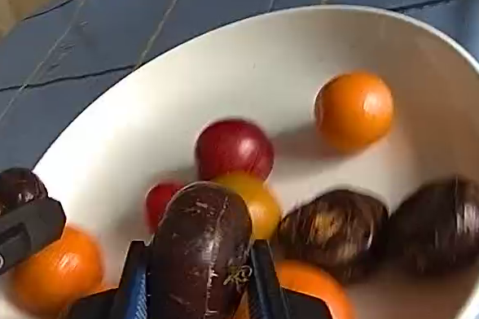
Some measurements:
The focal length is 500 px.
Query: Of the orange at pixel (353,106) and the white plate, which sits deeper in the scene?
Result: the white plate
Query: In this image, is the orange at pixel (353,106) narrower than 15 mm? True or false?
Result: false
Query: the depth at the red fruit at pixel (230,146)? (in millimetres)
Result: 226 mm
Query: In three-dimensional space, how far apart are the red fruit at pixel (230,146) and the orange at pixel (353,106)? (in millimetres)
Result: 58 mm
